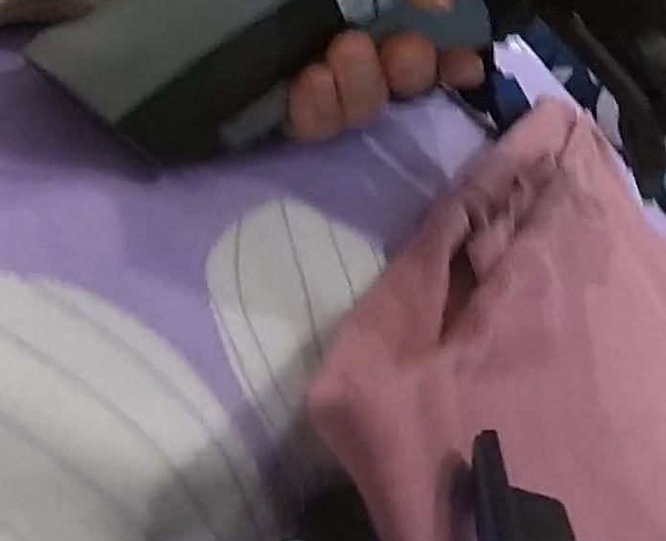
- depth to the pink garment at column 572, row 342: 16.6 cm
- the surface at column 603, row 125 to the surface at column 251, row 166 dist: 40.4 cm
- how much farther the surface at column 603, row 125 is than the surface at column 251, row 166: 30.5 cm
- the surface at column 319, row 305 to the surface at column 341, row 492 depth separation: 2.6 cm
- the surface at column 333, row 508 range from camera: 9.8 cm
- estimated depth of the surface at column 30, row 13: 11.5 cm
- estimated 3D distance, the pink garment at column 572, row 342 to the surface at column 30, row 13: 17.4 cm
